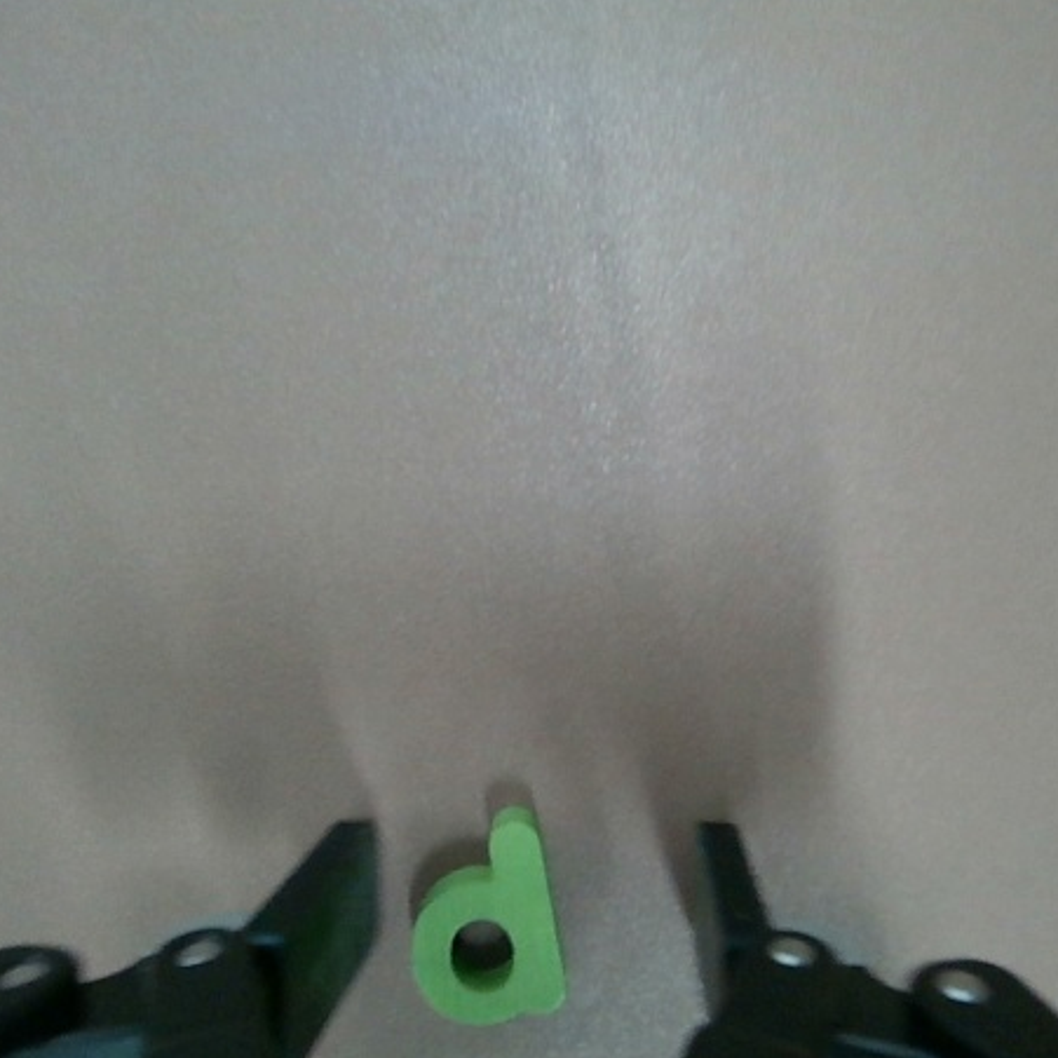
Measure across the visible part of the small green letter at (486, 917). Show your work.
True size ≈ 2.3 cm
Edges: (413, 931), (552, 906)
Apparent size = √((552 - 413)² + (931 - 906)²) = 141 px
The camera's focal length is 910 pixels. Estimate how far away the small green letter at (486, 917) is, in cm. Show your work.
Depth = focal length × true size / apparent size = 910 × 2.3 / 141 = 14.8 cm
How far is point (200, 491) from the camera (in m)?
0.152
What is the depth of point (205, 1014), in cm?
9.7
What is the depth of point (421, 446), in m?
0.152
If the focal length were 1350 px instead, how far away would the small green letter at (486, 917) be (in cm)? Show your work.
Depth = focal length × true size / apparent size = 1350 × 2.3 / 141 = 22.0 cm
